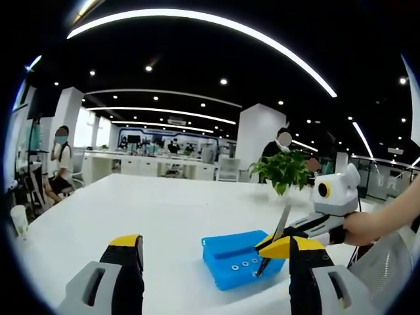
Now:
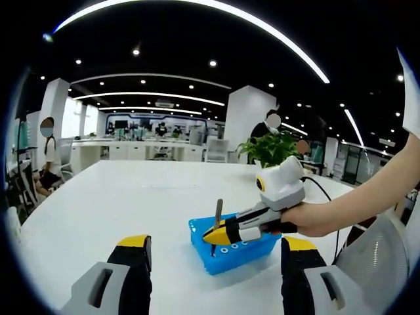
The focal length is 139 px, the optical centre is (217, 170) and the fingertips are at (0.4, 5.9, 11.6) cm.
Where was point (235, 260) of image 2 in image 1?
[246, 277]
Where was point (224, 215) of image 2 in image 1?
[237, 234]
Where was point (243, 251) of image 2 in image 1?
[254, 269]
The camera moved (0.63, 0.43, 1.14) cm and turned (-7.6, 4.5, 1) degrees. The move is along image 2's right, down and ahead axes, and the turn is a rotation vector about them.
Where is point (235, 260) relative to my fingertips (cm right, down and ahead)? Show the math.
Match in image 1: (246, 277)
Lens distortion: too large to triangulate
Estimated depth ≈ 20.5 cm
Right of the camera ≈ 3.2 cm
Down from the camera ≈ 15.6 cm
Offset = (right, down, depth) − fingertips = (3.2, 15.6, 20.5) − (0.4, 5.9, 11.6) = (2.8, 9.7, 8.9) cm
Between the fingers? no
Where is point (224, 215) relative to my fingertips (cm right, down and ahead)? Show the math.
Match in image 1: (237, 234)
Lens distortion: small
With the camera's turn undone = (237, 234) rotated by (7.6, -4.5, -1) degrees = (226, 212)
Shift in y = 212 − 215 = -3 px, too small to triangulate
Estimated depth ≈ 31.6 cm
Right of the camera ≈ 1.6 cm
Down from the camera ≈ 10.6 cm
Offset = (right, down, depth) − fingertips = (1.6, 10.6, 31.6) − (0.4, 5.9, 11.6) = (1.2, 4.7, 20.0) cm
Between the fingers? no
